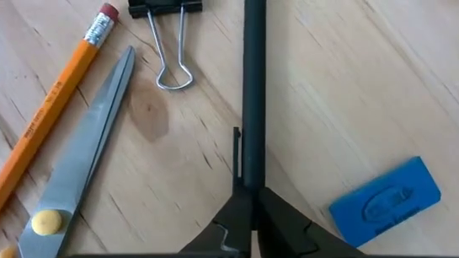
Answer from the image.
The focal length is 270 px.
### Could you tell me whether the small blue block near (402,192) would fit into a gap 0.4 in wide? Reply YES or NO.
NO

